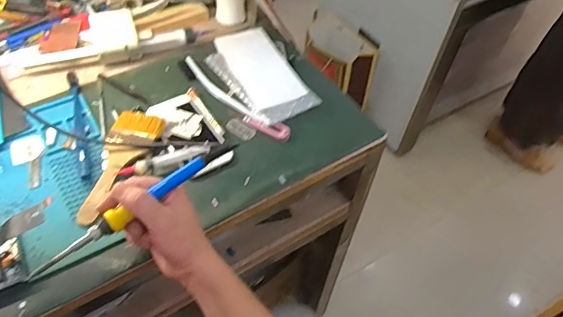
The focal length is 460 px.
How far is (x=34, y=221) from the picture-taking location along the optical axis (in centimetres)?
45.6

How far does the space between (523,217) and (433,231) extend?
0.266 meters

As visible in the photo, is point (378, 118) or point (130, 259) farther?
point (378, 118)

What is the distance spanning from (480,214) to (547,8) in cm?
79.3

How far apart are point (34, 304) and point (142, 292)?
15.4cm

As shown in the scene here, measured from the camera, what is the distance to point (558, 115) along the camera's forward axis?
56.23 inches

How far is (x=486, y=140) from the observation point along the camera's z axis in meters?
1.664

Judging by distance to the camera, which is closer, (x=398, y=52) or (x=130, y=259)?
(x=130, y=259)

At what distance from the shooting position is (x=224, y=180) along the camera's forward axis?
0.562m

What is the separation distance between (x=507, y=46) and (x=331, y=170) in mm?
1370

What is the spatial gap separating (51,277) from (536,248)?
46.20 inches

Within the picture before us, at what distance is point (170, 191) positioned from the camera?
45.4 cm

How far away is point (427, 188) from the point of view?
4.591 ft

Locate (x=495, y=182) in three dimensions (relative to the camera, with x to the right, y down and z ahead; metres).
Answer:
(0.701, 0.079, 1.494)

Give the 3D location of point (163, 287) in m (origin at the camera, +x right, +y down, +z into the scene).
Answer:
(-0.155, 0.171, 0.603)

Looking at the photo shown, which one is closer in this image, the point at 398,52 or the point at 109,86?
the point at 109,86

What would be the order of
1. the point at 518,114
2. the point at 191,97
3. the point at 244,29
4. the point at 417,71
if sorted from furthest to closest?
the point at 518,114, the point at 417,71, the point at 244,29, the point at 191,97

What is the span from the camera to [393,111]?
1.471m

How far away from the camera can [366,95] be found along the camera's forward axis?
1.553m

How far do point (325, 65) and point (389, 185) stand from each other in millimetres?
430

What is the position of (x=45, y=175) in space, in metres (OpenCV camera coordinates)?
(-0.281, 0.020, 0.545)

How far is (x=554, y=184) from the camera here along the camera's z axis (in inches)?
58.91

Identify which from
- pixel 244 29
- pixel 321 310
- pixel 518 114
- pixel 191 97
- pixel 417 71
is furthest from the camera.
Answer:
pixel 518 114
